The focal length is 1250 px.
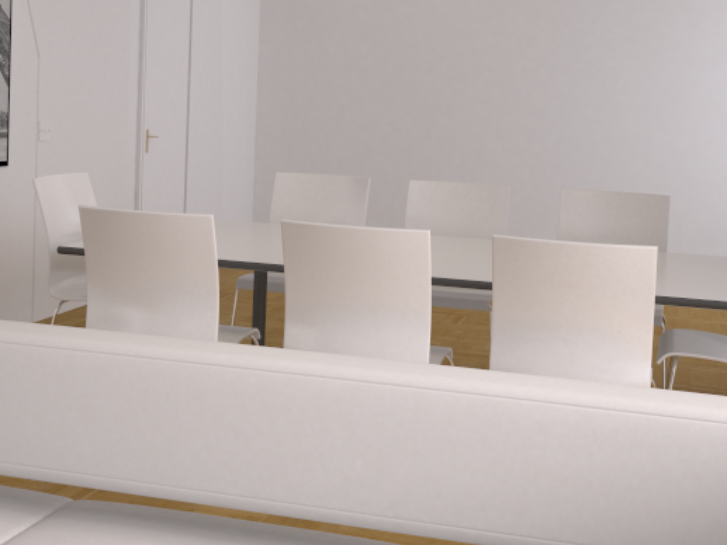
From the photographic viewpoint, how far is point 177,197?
29.5 ft

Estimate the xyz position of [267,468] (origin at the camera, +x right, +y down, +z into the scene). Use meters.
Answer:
(-0.17, 0.34, 2.19)

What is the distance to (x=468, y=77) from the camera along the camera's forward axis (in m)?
10.1

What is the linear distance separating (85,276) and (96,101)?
2.23m

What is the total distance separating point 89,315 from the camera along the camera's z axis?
418 cm

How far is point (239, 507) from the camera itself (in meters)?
2.22

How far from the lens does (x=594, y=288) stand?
370 centimetres

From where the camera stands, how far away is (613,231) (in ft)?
18.5

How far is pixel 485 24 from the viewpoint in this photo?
10.0 m

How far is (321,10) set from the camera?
10325 mm

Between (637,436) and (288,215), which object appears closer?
(637,436)

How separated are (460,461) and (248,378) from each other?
0.40 metres

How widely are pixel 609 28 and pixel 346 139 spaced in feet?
7.57

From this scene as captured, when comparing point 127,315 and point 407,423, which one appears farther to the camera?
point 127,315

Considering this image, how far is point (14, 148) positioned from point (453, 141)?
4597mm

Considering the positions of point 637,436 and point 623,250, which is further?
point 623,250

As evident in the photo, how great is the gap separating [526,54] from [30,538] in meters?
8.27

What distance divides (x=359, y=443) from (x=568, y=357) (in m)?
1.74

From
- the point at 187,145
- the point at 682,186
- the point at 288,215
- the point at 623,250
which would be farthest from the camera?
the point at 682,186

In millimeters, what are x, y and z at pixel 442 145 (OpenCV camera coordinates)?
(645, -1046, 10232)

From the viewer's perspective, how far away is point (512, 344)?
3.83 meters

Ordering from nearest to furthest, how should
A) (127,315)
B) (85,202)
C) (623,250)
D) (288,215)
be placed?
1. (623,250)
2. (127,315)
3. (85,202)
4. (288,215)

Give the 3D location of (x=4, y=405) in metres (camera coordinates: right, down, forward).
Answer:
(-0.67, 0.25, 2.32)
